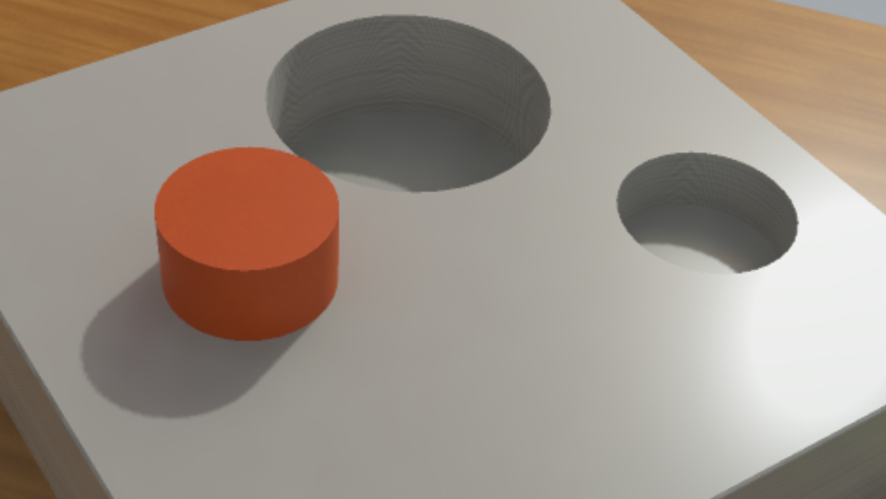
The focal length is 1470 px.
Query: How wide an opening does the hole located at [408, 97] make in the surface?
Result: 55 millimeters.
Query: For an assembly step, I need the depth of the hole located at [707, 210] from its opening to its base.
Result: 13 millimeters.
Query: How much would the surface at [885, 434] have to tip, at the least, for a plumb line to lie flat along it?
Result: 0 deg.
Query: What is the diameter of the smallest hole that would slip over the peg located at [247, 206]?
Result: 29 millimeters.
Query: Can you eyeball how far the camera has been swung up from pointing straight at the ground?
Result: 47 deg.
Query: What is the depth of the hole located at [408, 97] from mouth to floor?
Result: 25 millimeters.
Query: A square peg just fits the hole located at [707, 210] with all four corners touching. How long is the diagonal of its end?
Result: 32 millimeters.
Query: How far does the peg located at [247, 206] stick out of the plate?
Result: 16 millimeters.
